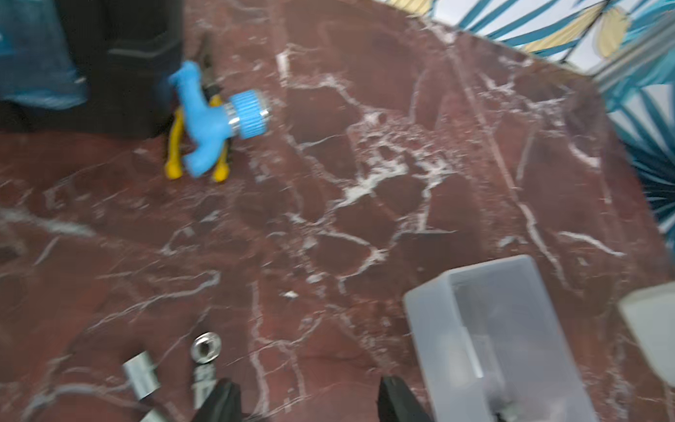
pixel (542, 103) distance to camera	58.4 centimetres
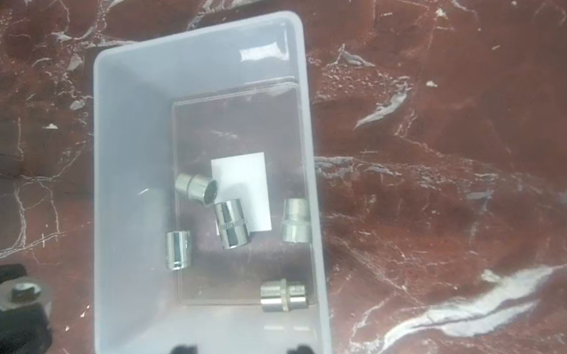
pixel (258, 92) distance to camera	24.4 centimetres
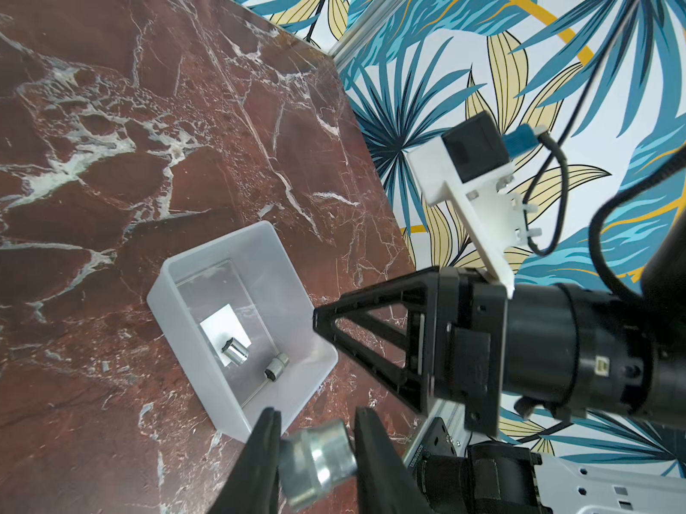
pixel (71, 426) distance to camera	17.3 centimetres
